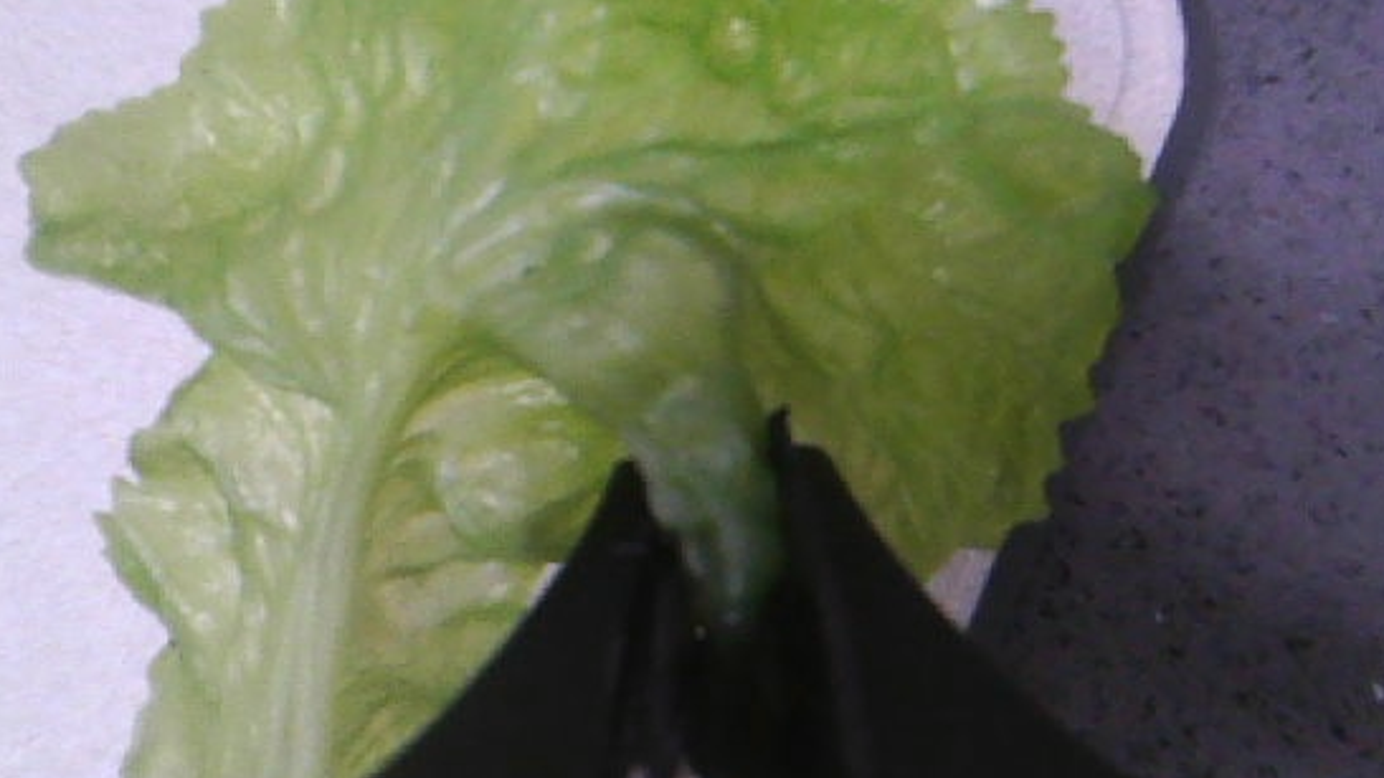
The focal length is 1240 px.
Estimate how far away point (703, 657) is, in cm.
8.0
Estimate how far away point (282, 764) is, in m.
0.125
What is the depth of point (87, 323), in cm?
21.0
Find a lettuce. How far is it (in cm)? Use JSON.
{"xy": [599, 148], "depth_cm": 13.0}
